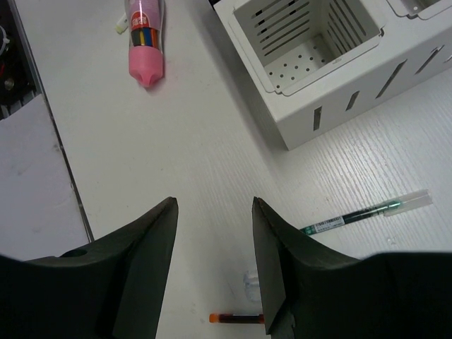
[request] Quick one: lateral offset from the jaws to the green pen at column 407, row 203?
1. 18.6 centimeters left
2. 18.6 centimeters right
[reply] 2. 18.6 centimeters right
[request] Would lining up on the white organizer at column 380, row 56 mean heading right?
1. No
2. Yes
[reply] 2. Yes
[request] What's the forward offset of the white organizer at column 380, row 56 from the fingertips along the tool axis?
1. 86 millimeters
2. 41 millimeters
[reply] 1. 86 millimeters
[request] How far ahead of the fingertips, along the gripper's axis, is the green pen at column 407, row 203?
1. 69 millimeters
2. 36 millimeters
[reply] 1. 69 millimeters
